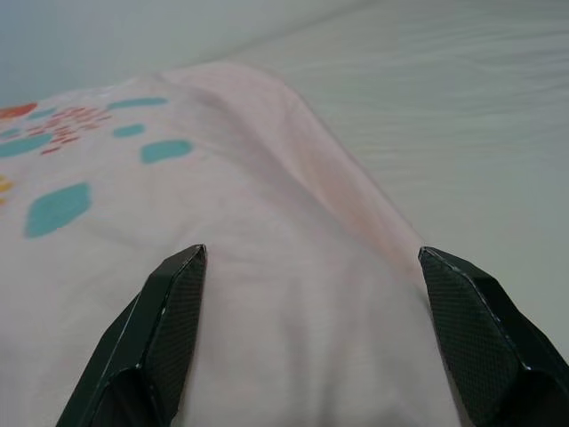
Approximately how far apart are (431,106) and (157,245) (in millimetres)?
421

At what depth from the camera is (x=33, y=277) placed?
4.46 inches

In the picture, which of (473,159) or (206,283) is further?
(473,159)

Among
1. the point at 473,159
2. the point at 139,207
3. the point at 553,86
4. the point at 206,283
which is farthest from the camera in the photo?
the point at 553,86

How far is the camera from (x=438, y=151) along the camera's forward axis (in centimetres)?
36.8

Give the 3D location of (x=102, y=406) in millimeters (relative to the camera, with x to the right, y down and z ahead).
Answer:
(-31, 33, 62)

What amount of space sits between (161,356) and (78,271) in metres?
0.05

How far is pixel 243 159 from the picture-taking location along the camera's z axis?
0.539ft

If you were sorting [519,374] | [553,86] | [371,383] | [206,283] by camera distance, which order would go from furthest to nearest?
[553,86], [206,283], [371,383], [519,374]

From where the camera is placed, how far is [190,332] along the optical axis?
93 millimetres

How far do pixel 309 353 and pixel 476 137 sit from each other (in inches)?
14.14

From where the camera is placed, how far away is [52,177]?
159 millimetres

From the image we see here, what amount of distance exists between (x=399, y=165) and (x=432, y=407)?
302 mm

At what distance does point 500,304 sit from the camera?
0.08 m

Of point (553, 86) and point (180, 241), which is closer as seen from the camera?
point (180, 241)

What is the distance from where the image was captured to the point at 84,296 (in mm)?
104

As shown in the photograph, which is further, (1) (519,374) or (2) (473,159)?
(2) (473,159)

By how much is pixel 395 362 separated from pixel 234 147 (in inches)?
4.72

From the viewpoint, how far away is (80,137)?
19.0 cm

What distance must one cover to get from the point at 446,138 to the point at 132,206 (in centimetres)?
34.7

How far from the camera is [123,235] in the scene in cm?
12.2

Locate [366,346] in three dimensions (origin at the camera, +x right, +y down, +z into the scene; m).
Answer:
(0.021, 0.035, 0.093)

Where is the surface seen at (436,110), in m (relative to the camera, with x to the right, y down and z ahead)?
(0.181, -0.119, 0.436)
